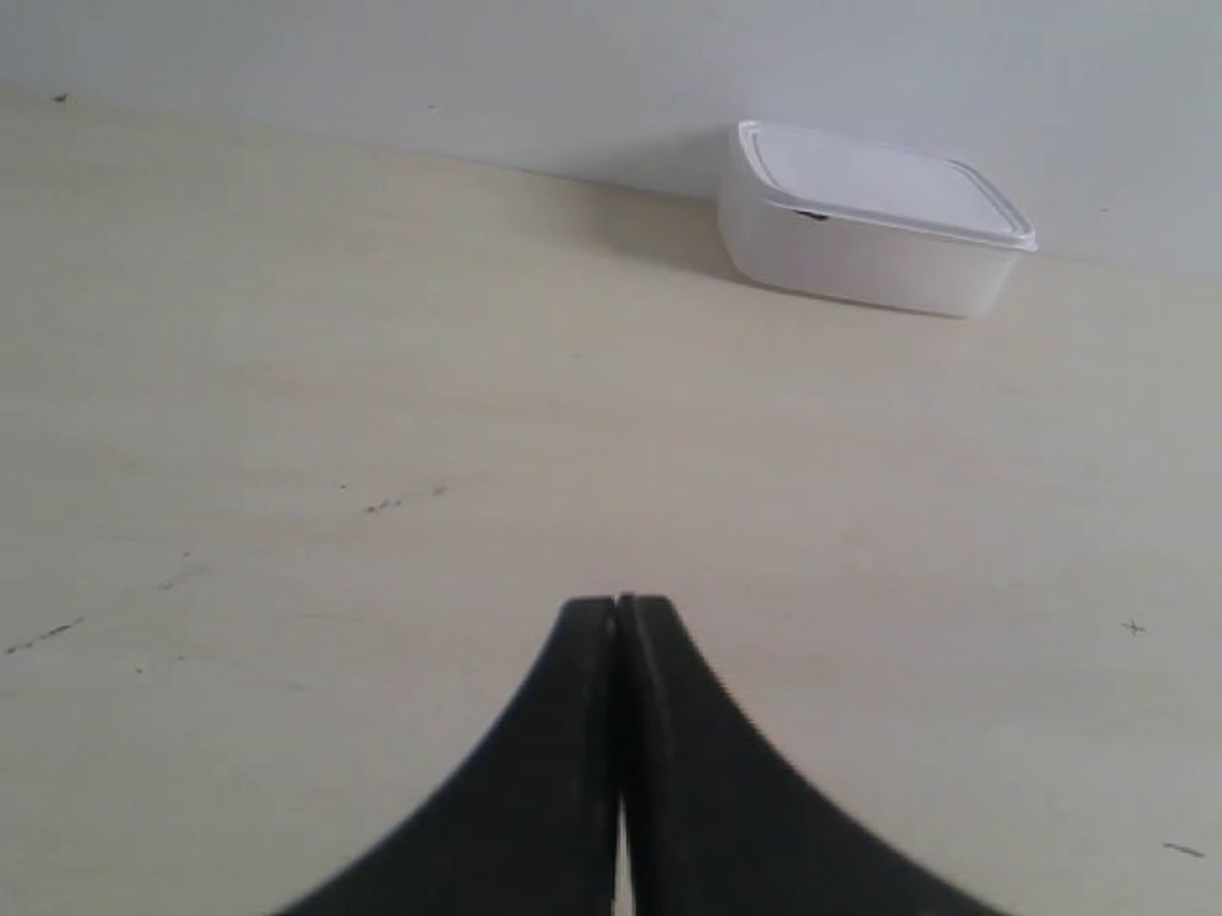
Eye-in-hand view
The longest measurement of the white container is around 19.3 centimetres.
